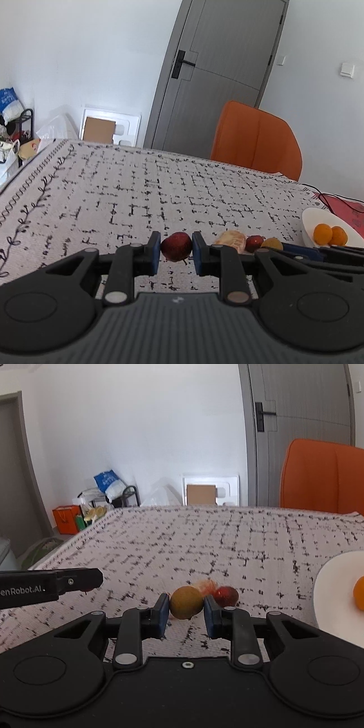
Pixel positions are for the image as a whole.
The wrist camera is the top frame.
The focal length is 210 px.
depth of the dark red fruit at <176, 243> 5.0 inches.
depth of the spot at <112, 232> 8.8 inches.
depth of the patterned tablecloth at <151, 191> 12.7 inches.
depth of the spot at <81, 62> 49.8 inches.
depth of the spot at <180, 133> 66.7 inches.
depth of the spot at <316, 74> 39.9 inches.
